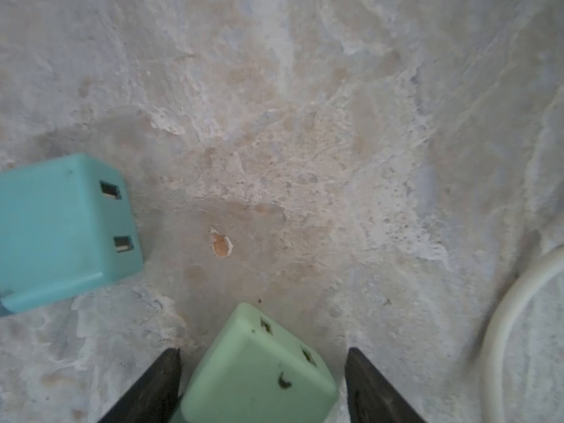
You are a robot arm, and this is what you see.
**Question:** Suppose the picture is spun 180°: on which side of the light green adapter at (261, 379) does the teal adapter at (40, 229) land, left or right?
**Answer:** right

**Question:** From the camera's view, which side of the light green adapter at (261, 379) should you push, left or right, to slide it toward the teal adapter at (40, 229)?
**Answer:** right

